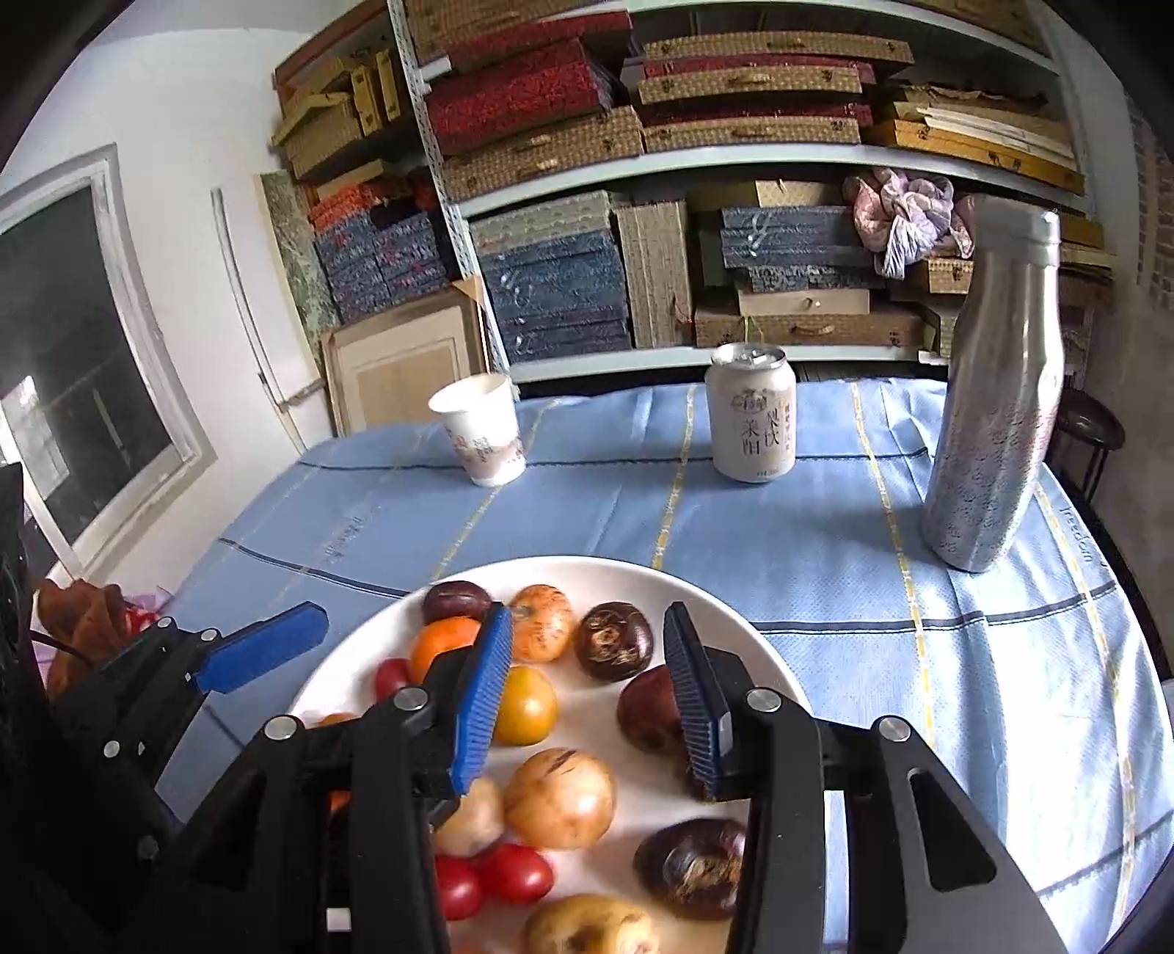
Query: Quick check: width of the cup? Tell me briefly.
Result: 59 millimeters wide.
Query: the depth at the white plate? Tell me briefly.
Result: Around 155 millimeters.
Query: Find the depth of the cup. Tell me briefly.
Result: I'd say 346 millimeters.
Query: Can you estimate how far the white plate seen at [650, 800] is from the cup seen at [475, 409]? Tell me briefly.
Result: My estimate is 297 millimeters.
